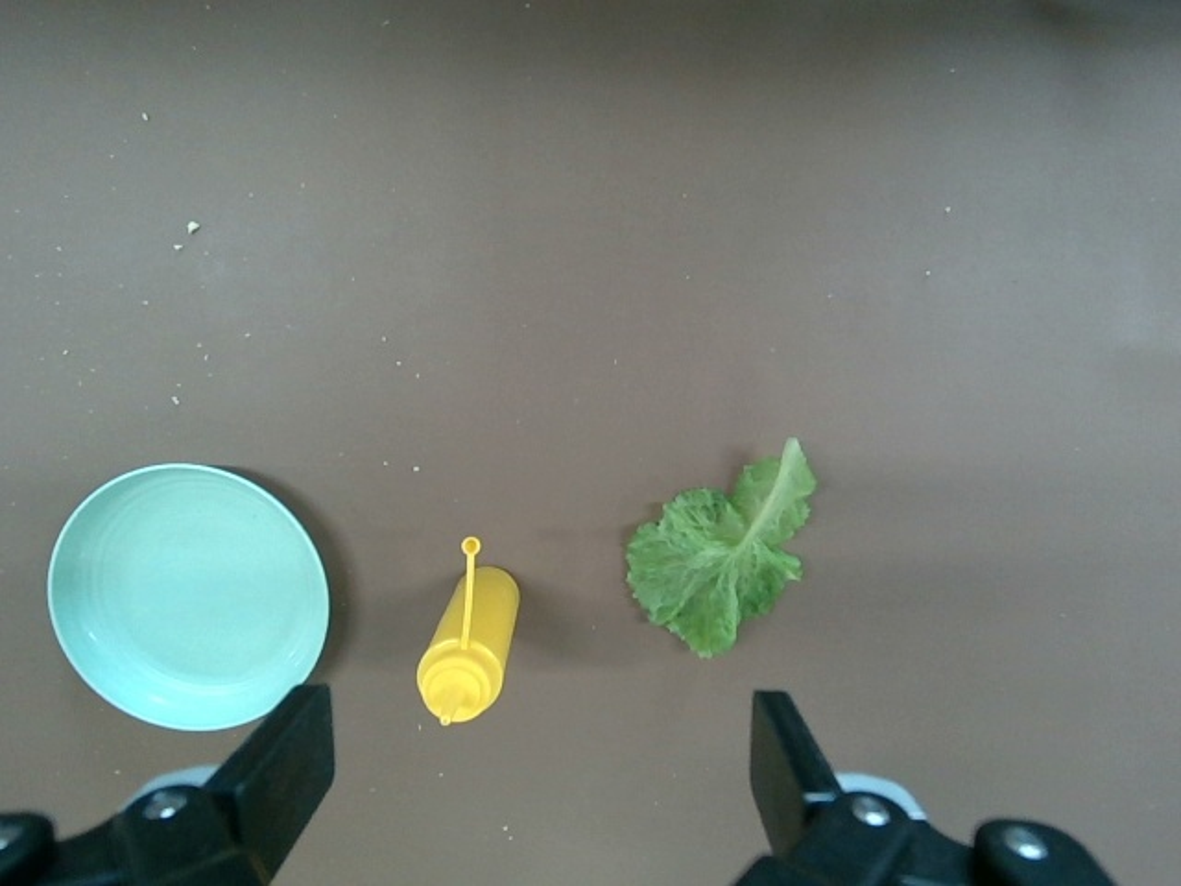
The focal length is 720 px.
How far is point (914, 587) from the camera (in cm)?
54.4
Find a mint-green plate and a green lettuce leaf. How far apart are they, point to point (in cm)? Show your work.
Mint-green plate: at (187, 580), depth ≈ 52.4 cm
Green lettuce leaf: at (711, 567), depth ≈ 52.1 cm
Offset across the image ≈ 38.7 cm
Depth offset = 52.4 - 52.1 = 0.3 cm
Straight-line distance = sqrt(offset across the image^2 + depth offset^2) = sqrt(38.7^2 + 0.3^2) = 38.7 cm
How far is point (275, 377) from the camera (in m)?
0.51
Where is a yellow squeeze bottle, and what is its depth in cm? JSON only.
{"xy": [462, 669], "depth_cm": 38.7}
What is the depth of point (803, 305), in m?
0.51
